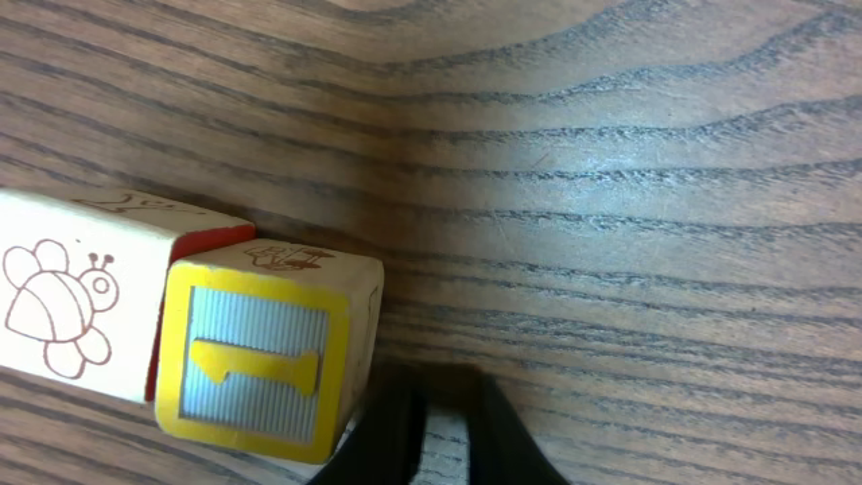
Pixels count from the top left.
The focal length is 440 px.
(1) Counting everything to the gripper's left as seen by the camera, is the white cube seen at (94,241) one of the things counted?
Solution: Yes
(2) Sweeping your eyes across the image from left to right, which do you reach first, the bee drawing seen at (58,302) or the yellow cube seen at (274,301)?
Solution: The bee drawing
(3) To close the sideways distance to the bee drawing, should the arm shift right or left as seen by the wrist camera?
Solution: Left
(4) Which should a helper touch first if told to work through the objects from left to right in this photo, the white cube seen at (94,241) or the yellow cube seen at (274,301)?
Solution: The white cube
